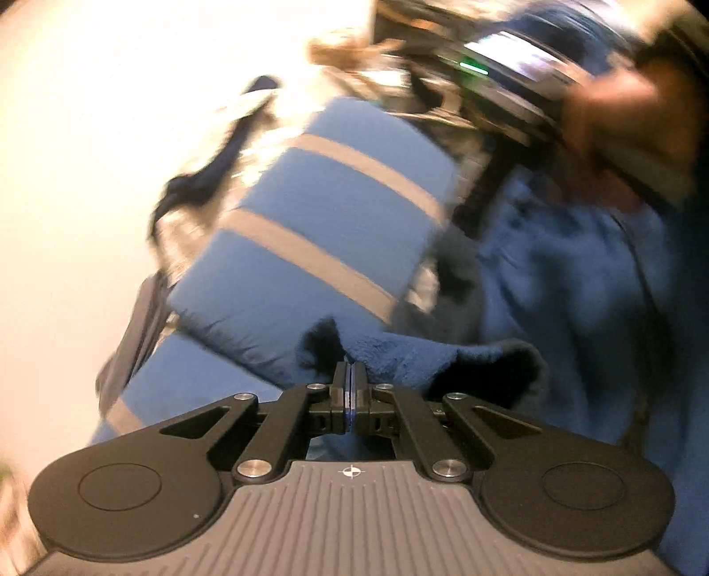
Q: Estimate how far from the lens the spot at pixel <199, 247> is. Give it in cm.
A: 59.4 centimetres
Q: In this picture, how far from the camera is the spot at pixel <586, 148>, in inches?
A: 5.7 inches
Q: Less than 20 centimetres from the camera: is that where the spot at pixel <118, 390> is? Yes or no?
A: no
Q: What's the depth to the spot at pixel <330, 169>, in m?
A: 0.573 metres
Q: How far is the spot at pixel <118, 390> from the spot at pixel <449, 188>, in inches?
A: 30.5 inches
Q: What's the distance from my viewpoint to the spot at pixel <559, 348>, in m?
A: 0.235 metres
